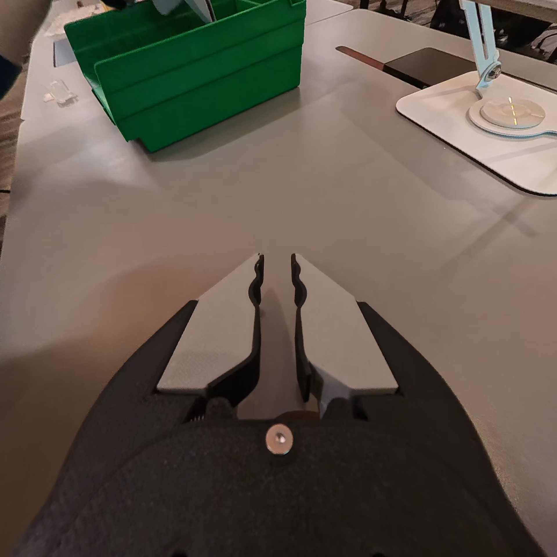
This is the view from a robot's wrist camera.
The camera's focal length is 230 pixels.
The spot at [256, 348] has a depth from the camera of 7.5 cm.
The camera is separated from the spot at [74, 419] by 16.8 cm.
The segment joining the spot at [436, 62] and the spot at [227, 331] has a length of 54.6 cm.
